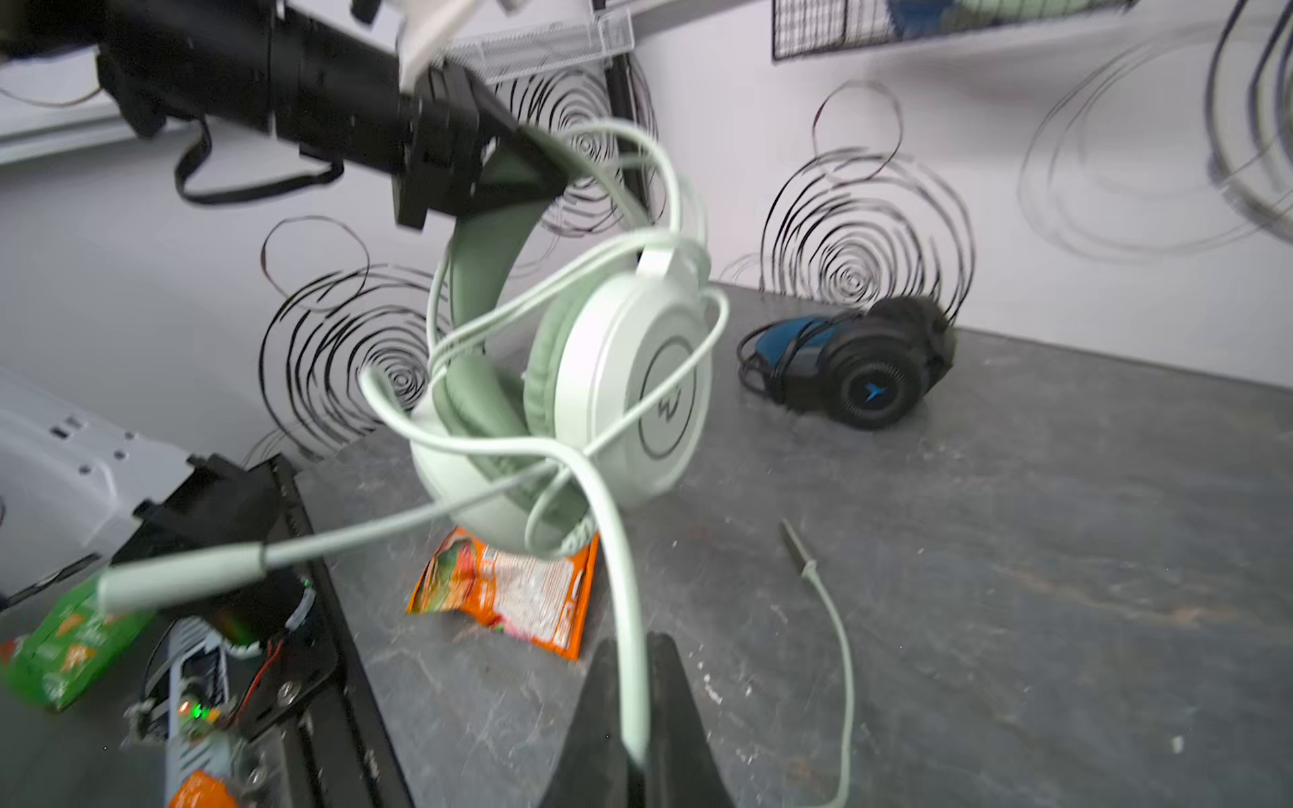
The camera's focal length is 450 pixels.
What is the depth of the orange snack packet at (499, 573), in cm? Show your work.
Real size ≈ 13.8 cm
Edges: (433, 554), (589, 599)
Apparent size = √((589 - 433)² + (599 - 554)²) = 162 px
Distance from the camera = focal length × real size / apparent size = 450 × 13.8 / 162 = 38.3 cm
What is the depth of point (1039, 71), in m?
0.462
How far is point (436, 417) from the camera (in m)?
0.197
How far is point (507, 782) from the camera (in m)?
0.284
